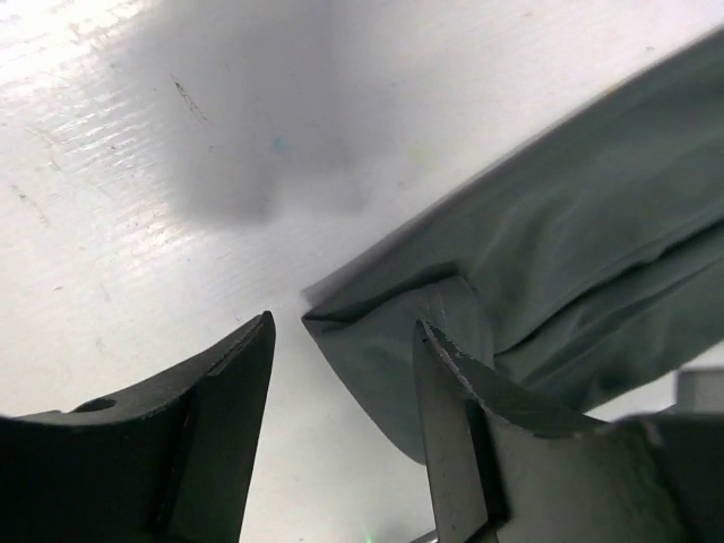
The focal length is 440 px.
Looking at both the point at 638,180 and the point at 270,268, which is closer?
the point at 270,268

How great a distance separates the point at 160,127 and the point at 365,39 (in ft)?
0.24

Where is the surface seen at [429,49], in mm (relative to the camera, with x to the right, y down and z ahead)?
(24, -80, 156)

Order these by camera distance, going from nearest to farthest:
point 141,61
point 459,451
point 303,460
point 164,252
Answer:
point 459,451
point 141,61
point 164,252
point 303,460

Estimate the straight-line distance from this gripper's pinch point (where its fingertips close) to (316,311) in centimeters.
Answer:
5.4

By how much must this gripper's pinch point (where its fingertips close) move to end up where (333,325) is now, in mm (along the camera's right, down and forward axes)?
(-6, 5, 53)

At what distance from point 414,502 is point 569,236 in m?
0.24

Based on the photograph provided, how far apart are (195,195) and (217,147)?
2.0 cm

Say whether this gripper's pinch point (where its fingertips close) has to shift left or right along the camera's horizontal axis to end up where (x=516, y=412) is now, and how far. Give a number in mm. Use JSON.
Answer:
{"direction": "right", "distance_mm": 32}

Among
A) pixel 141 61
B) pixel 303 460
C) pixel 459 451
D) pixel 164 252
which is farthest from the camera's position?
pixel 303 460

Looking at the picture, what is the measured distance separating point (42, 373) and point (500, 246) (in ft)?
0.69

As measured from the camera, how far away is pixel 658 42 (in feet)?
0.59

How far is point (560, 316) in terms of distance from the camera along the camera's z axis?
0.822ft

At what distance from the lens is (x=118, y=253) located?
164 millimetres

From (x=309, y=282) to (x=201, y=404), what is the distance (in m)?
0.11

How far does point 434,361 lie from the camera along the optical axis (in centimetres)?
10.9

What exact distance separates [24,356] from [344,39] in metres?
0.17

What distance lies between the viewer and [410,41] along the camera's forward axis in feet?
0.50

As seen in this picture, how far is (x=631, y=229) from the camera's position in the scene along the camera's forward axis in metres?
0.23

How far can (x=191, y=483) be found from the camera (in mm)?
81

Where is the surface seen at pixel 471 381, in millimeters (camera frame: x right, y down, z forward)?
(23, 22, 91)

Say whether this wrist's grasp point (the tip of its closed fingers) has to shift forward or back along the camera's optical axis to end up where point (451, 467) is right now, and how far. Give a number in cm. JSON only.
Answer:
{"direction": "back", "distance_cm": 6.2}

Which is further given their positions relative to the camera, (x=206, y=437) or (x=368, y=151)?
(x=368, y=151)

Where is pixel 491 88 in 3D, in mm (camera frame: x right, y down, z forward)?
(51, -72, 171)

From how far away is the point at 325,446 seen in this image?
26.9 centimetres

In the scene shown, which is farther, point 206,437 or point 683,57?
point 683,57

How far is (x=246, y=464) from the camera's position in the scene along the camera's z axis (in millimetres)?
117
